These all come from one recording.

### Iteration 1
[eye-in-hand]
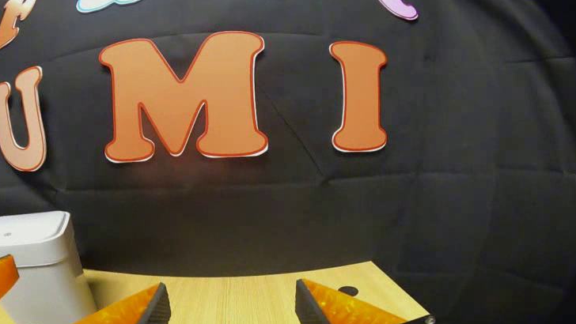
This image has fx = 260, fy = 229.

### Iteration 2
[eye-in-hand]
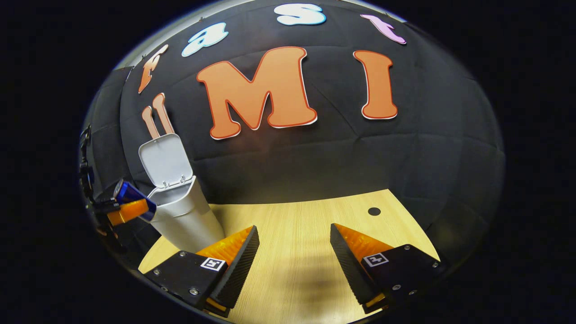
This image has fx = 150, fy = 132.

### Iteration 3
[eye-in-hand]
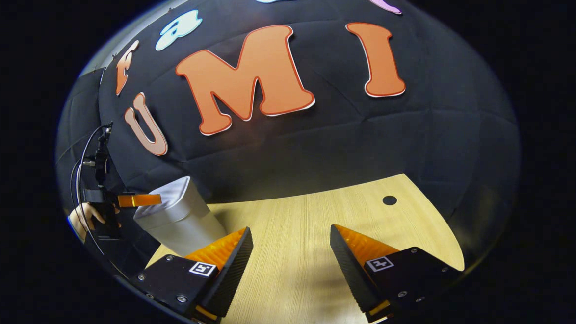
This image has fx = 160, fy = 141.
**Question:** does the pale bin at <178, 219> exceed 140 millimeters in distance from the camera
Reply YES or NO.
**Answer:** YES.

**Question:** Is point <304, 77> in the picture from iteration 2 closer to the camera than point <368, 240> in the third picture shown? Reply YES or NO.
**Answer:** NO.

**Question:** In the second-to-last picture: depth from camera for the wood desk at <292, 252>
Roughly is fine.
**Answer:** Roughly 411 millimeters.

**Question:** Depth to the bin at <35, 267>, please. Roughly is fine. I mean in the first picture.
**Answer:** Roughly 213 millimeters.

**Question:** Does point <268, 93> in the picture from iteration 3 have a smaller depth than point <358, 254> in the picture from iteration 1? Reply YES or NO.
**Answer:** YES.

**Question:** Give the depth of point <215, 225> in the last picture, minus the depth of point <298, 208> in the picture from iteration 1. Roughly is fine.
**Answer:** -129 millimeters.

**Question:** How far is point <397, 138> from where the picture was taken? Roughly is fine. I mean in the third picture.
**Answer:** Roughly 470 millimeters.

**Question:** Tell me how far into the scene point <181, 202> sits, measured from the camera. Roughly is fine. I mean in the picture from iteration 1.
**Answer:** Roughly 534 millimeters.

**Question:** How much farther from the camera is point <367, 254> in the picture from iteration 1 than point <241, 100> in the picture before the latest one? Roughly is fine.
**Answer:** 317 millimeters.

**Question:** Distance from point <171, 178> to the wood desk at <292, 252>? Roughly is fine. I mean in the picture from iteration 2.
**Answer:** Roughly 542 millimeters.

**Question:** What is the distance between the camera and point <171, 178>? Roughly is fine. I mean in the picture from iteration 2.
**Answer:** Roughly 419 millimeters.

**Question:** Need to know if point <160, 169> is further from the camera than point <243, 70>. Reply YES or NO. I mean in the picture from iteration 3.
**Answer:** YES.

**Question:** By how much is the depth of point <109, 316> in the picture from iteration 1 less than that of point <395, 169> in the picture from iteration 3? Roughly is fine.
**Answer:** 490 millimeters.

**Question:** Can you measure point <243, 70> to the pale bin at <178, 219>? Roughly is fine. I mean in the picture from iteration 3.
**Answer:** Roughly 473 millimeters.

